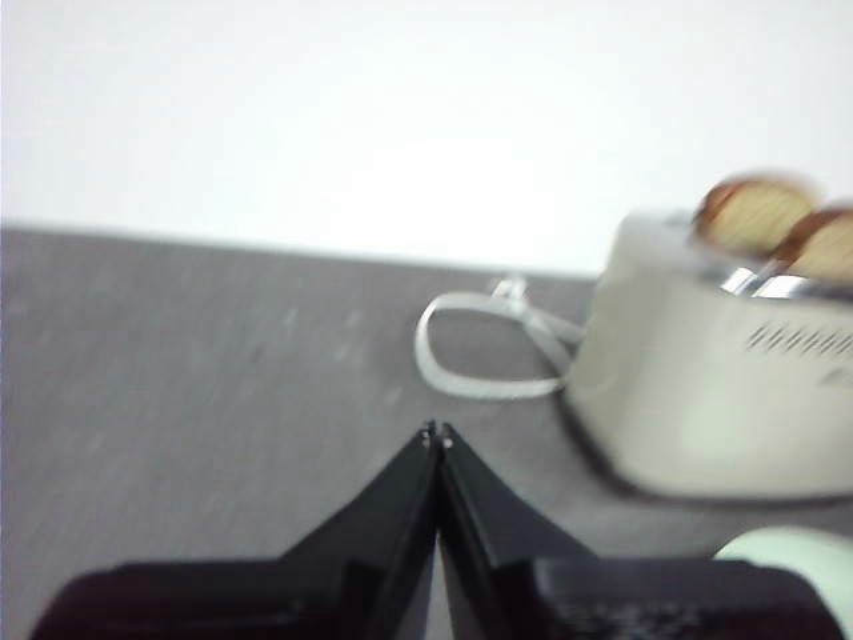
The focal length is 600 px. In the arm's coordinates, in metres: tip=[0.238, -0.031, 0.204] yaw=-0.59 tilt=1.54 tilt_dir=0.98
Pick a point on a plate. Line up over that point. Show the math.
Plate: at (801, 550)
Where the gripper would land: below the picture
Offset right in the picture ~ 0.275 m
Offset up in the picture ~ 0.204 m
Picture right, in the arm's axes = (cos(yaw), sin(yaw)) = (cos(-0.59), sin(-0.59)) = (0.831, -0.556)
Picture up, in the arm's axes = (-sin(yaw), cos(yaw)) = (0.556, 0.831)
Move = offset right * picture right + offset up * picture up = 0.275 * (0.831, -0.556) + 0.204 * (0.556, 0.831) = (0.342, 0.017) m
Goal = tip + move = (0.238, -0.031) + (0.342, 0.017) = (0.580, -0.014) m
Distance to move = sqrt(0.342**2 + 0.017**2) = 0.342 m
Lined up before moving (within 0.02 m)? 0.342 >= 0.02, so no
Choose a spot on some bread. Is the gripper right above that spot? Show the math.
Bread: at (752, 218)
Where the gripper would land: below the picture
Offset right in the picture ~ 0.240 m
Offset up in the picture ~ 0.347 m
Picture right, in the arm's axes = (cos(yaw), sin(yaw)) = (cos(-0.59), sin(-0.59)) = (0.831, -0.556)
Picture up, in the arm's axes = (-sin(yaw), cos(yaw)) = (0.556, 0.831)
Move = offset right * picture right + offset up * picture up = 0.240 * (0.831, -0.556) + 0.347 * (0.556, 0.831) = (0.392, 0.155) m
Goal = tip + move = (0.238, -0.031) + (0.392, 0.155) = (0.630, 0.124) m
Distance to move = sqrt(0.392**2 + 0.155**2) = 0.422 m
Lined up (within 0.02 m)? 0.422 >= 0.02, so no
